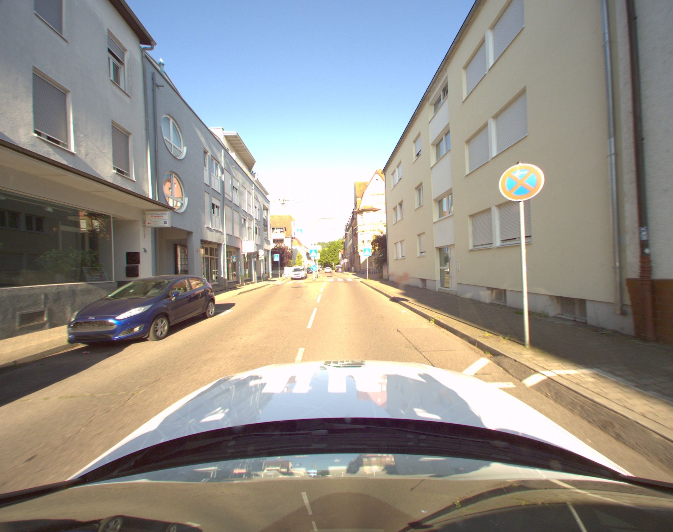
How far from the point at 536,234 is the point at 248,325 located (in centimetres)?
769

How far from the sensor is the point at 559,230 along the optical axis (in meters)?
5.70

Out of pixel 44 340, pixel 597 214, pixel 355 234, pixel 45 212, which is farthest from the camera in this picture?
pixel 355 234

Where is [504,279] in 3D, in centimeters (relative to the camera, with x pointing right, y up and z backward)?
(492, -44, -759)

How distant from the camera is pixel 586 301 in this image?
5.20 metres

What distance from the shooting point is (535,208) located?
634 cm

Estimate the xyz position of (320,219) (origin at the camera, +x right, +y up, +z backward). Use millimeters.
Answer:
(-2108, 4373, -24977)

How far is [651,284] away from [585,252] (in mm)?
1330

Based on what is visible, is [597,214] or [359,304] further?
[359,304]

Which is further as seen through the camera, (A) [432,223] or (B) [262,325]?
(A) [432,223]

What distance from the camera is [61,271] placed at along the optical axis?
7513mm

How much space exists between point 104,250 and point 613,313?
15.3m

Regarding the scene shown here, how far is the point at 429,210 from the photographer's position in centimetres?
1296

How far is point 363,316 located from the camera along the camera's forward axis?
24.7ft

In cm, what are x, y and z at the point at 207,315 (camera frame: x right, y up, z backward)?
(-445, -168, -837)

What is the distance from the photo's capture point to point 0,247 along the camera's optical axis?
5838 mm

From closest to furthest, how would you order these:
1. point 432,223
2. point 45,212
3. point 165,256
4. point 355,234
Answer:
point 45,212 → point 432,223 → point 165,256 → point 355,234

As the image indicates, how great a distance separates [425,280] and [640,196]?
1032cm

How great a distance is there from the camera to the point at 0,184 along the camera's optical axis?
579 centimetres

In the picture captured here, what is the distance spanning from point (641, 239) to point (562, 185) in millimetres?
2032

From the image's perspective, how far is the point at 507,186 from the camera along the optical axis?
4267 mm

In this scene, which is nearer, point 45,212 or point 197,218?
point 45,212

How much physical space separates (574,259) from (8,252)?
12744 mm
